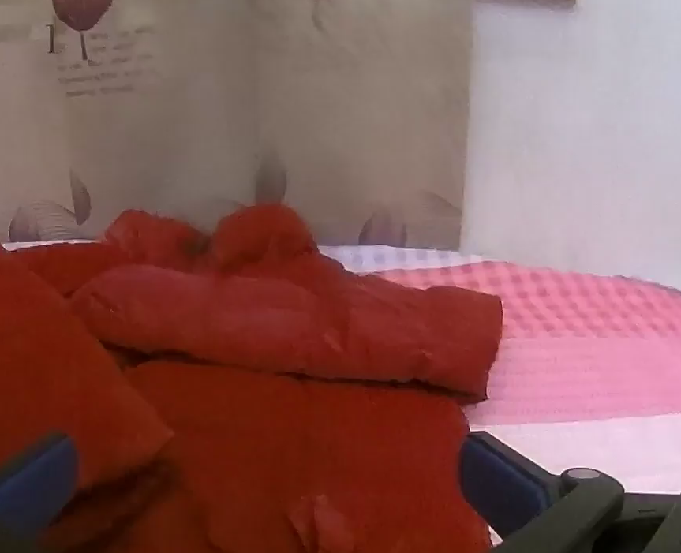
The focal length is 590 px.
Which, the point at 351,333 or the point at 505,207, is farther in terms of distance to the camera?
the point at 505,207

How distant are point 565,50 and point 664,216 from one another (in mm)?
237

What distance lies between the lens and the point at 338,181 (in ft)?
2.173

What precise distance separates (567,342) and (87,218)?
1.935 ft

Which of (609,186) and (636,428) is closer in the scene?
(636,428)

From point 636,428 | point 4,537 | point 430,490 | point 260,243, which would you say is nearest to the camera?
point 4,537

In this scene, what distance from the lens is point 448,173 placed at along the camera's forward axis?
0.653m

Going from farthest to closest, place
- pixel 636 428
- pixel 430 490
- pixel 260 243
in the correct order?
pixel 260 243, pixel 636 428, pixel 430 490

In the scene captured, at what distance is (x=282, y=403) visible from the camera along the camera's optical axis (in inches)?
14.55

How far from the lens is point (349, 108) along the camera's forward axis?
24.47 inches

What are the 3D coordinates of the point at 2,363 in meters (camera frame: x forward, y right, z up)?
(0.334, -0.218, -0.054)

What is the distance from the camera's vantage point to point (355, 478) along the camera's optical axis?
306 mm

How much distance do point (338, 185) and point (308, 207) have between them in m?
0.044

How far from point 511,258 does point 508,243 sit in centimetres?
1.9

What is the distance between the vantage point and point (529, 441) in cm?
36.6

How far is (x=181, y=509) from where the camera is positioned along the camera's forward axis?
27.3cm

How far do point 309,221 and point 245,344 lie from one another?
0.964 ft

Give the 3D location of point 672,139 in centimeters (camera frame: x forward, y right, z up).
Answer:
(62.1, 40.5, 17.0)

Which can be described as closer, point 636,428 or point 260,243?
point 636,428

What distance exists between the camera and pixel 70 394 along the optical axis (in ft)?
1.022

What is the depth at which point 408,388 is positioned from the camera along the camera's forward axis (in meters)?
0.397

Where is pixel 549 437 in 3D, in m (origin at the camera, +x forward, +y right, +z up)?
(0.370, 0.143, -0.106)

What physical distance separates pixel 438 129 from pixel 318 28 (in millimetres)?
170
